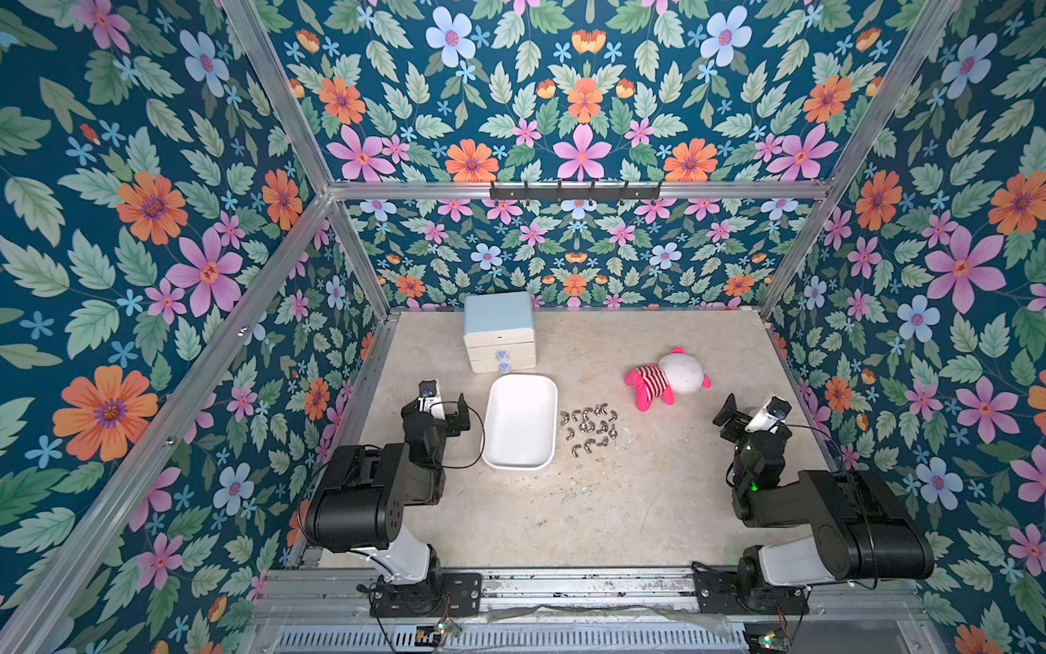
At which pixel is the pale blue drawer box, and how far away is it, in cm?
(499, 332), 99.1 cm
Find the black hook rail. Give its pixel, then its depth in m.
(526, 193), 0.955 m
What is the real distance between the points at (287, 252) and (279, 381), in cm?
26.7
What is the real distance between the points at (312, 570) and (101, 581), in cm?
34.4
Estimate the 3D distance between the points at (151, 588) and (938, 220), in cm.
138.2
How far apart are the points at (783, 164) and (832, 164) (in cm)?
11.5
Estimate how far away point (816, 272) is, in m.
1.039
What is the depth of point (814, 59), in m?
0.763
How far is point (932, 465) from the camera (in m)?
0.734
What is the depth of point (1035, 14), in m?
0.565
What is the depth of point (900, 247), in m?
0.788
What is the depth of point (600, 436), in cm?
95.8
